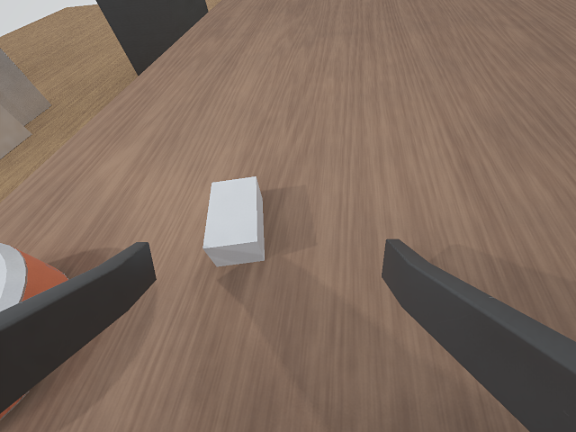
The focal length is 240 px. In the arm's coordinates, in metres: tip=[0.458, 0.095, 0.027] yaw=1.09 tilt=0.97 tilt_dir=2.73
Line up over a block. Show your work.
Block: at (235, 222)
Spot straight below the gripper: (275, 279)
Offset right in the picture ≈ -0.018 m
Offset up in the picture ≈ 0.024 m
Picture right, in the arm's axes = (cos(yaw), sin(yaw)) = (cos(1.09), sin(1.09)) = (0.462, 0.887)
Picture up, in the arm's axes = (-sin(yaw), cos(yaw)) = (-0.887, 0.462)
Move = offset right × picture right + offset up × picture up = -0.018 × (0.462, 0.887) + 0.024 × (-0.887, 0.462) = (-0.030, -0.005) m
Goal = tip + move = (0.458, 0.095) + (-0.030, -0.005) = (0.428, 0.090) m
Length of the move = √((-0.030)² + (-0.005)²) = 0.030 m
Lined up before moving (within 0.02 m)? 0.030 ≥ 0.02, so no
